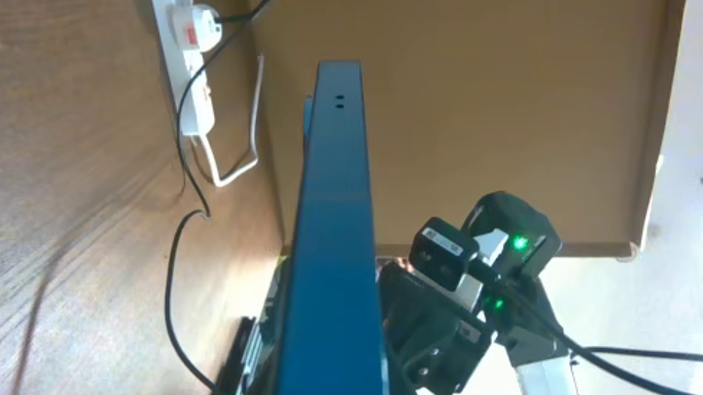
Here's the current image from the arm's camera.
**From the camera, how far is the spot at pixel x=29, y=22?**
Roughly 323 mm.

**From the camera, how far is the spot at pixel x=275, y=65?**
Roughly 923 mm.

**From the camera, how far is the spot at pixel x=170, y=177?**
Roughly 531 mm.

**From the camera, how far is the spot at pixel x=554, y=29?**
Roughly 832 mm.

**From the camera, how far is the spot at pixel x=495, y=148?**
Roughly 946 mm.

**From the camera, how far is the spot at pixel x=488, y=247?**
Roughly 353 mm.

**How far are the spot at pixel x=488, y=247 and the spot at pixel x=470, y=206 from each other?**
Roughly 678 mm.

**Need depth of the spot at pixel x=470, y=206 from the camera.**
Roughly 1013 mm.

